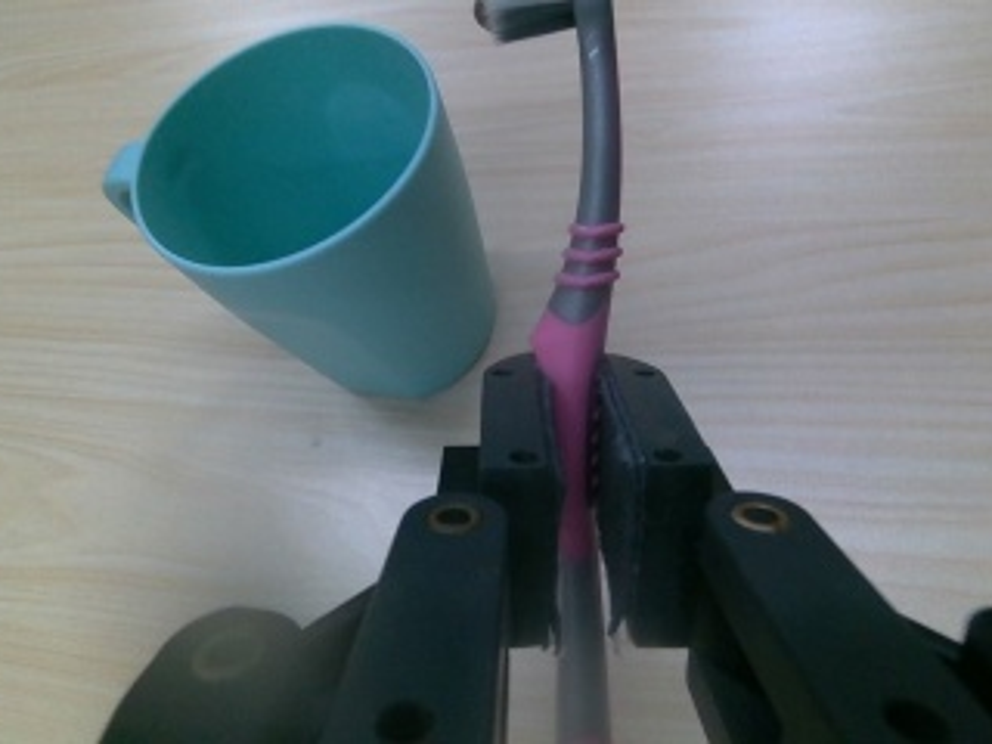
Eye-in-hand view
- Can you tell me whether the toothbrush or the mug is closer to the camera? Reply in plain English.
- The toothbrush, I think.
- What is the longest measurement of the mug? Reply in plain English.
- Around 122 millimeters, longest side.
- Let's figure out how wide the mug is. Reply in plain English.
- About 74 millimeters, judging by the image.
